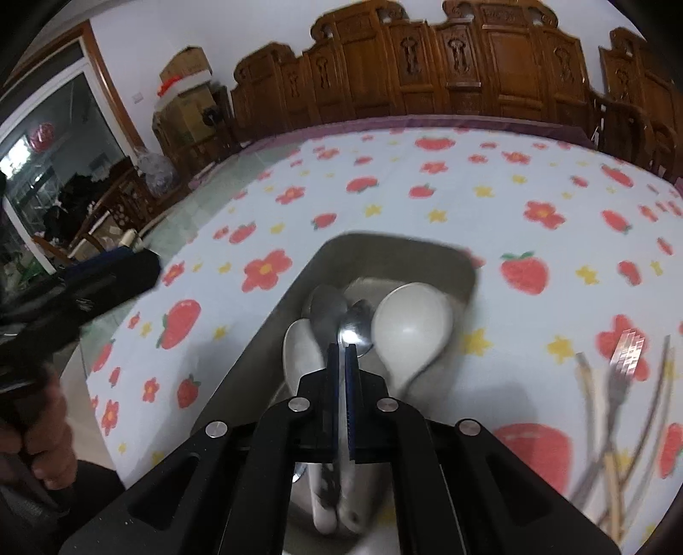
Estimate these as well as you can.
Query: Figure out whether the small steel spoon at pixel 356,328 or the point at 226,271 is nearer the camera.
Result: small steel spoon at pixel 356,328
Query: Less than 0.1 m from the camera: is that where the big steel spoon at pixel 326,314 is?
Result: no
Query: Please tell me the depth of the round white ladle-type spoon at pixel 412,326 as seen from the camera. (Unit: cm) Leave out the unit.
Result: 17.1
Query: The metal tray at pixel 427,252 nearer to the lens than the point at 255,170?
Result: yes
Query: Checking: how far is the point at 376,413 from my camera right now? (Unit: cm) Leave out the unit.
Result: 7.5
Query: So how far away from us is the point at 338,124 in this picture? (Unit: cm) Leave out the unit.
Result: 113.9
